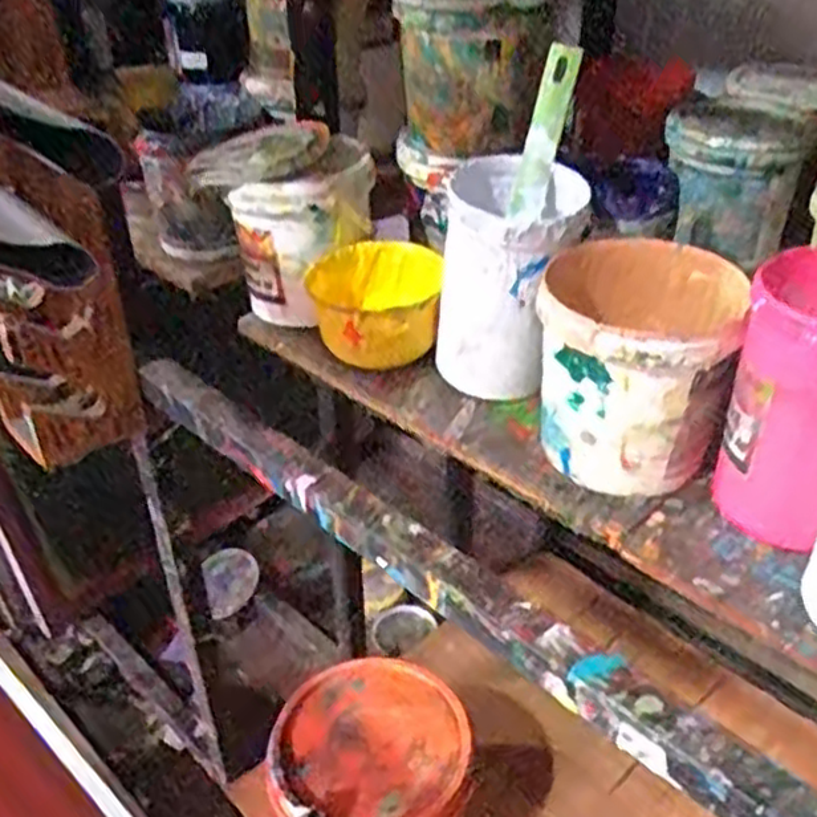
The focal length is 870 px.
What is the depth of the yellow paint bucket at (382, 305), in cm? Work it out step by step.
Opposite edges: (305, 285), (442, 285)
Actual span: about 10.7 cm
Span in pixels = 442 - 305 = 137 px
Distance = focal length * actual span / span in pixels = 870 * 10.7 / 137 = 67.9 cm
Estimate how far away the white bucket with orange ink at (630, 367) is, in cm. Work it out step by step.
Opposite edges: (642, 238), (644, 498)
Actual span: about 16.6 cm
Span in pixels = sqrt((644 - 642)^2 + (498 - 238)^2) = 260 px
Distance = focal length * actual span / span in pixels = 870 * 16.6 / 260 = 55.5 cm
